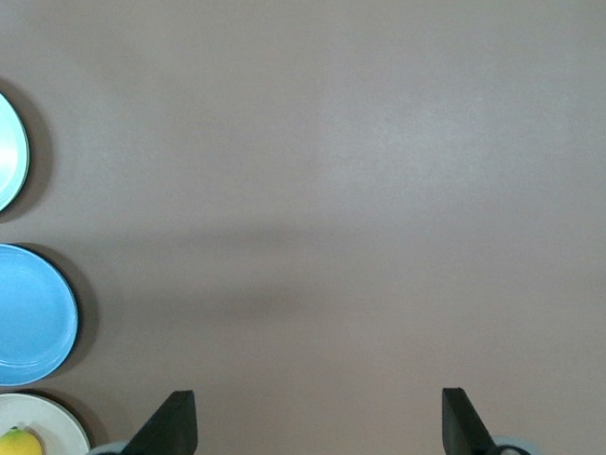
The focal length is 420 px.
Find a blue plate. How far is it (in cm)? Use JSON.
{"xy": [39, 316], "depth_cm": 57.2}
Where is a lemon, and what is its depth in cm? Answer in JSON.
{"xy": [19, 446], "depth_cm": 56.8}
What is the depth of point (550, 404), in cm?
60.6
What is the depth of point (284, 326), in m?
0.588
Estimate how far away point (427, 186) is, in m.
0.562
